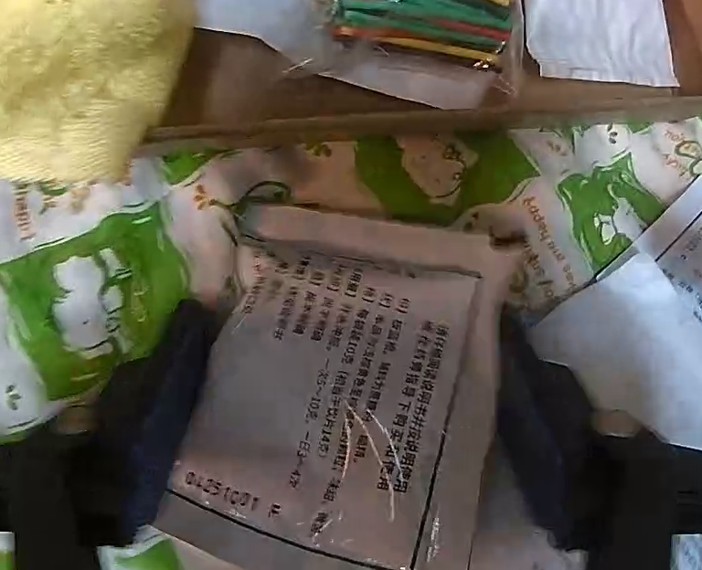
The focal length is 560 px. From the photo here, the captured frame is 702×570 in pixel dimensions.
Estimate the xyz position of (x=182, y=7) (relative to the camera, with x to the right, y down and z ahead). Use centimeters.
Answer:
(-3.5, -5.5, 10.0)

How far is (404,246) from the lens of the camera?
0.119 metres

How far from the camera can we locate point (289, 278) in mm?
119

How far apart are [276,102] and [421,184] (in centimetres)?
4.2

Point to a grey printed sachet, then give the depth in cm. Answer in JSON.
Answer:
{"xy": [339, 405], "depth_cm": 10.5}

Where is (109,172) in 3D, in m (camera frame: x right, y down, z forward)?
(-0.037, -0.016, 0.080)

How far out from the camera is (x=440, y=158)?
140 millimetres

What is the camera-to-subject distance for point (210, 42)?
0.119 metres

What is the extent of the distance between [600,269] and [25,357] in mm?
145

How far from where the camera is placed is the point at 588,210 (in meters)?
0.146

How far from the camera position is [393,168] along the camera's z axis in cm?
13.9

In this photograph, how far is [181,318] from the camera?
0.355 feet

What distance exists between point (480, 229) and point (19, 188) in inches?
4.50

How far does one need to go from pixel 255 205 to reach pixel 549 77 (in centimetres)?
8.6

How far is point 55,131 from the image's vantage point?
0.079 meters

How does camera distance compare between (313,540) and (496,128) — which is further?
(496,128)

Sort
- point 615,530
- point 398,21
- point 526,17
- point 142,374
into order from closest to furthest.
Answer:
point 615,530
point 142,374
point 398,21
point 526,17

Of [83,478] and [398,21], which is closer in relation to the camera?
[83,478]
